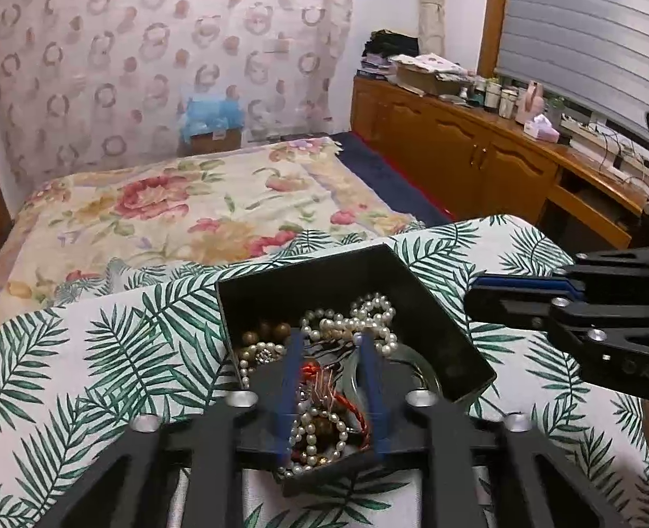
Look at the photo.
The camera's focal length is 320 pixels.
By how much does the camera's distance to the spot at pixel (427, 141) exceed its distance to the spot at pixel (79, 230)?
approx. 0.80 m
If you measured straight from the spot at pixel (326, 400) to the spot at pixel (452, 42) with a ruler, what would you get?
approx. 2.20 m
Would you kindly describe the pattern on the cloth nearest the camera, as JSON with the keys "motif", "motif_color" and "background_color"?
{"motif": "fern-like or palm leaves", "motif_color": "green", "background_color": "white"}
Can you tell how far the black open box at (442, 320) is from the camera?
approx. 0.19 m
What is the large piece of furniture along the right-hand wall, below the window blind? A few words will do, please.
A brown wooden cabinet.
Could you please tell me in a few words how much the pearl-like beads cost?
Sorry, the photo can't show that.
